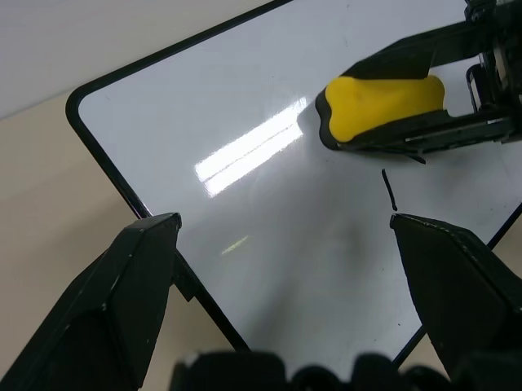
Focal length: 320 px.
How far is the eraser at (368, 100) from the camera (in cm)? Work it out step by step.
Actual size ≈ 6.2 cm
Opposite edges: (320, 119), (434, 76)
Size in pixels = √((434 − 320)² + (119 − 76)²) = 122 px
Distance = focal length × actual size / size in pixels = 320 × 6.2 / 122 = 16.3 cm
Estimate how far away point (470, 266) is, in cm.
6.8
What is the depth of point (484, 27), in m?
0.144
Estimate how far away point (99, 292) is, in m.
0.060
